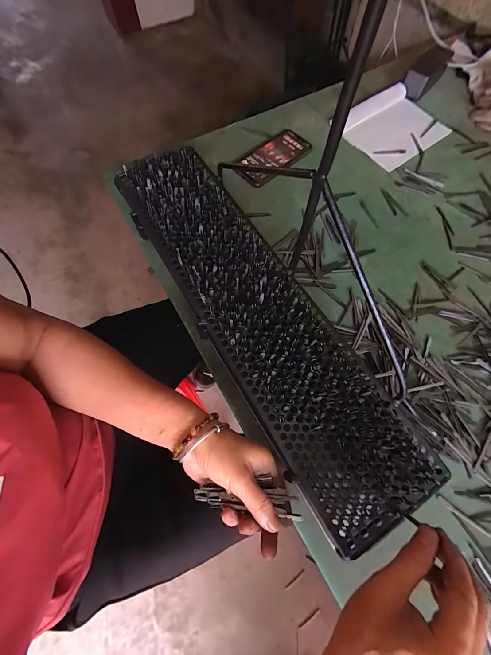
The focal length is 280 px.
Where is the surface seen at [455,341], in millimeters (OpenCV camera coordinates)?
(321, 21, 435)

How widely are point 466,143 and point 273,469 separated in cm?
75.6

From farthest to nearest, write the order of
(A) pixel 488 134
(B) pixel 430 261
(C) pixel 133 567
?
(A) pixel 488 134 → (B) pixel 430 261 → (C) pixel 133 567

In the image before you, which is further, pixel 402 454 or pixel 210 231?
pixel 210 231

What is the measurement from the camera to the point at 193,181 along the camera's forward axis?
43.9cm

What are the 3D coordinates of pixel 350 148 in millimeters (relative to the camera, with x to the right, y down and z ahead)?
(219, -372, 590)

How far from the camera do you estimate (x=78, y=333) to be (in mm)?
318

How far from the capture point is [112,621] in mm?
786

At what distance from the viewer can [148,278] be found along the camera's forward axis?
3.891 feet

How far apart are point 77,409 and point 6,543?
0.426 feet

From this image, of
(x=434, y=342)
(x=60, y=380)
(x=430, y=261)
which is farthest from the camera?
(x=430, y=261)

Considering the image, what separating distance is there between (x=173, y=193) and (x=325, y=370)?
338 mm

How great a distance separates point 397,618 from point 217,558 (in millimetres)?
803

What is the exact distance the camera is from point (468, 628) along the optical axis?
18.2 cm

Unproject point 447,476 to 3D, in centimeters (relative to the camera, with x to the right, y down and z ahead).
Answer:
(21.6, 15.9, 30.3)

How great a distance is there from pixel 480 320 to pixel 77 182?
165.5cm

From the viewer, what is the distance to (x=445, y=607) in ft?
0.634

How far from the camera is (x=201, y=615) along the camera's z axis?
2.570ft

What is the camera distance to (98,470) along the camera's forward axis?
33.6cm

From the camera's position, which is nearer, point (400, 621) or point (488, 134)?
point (400, 621)

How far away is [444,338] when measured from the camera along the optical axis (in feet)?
1.434

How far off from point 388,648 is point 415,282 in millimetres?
449

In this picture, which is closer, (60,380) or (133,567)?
(60,380)
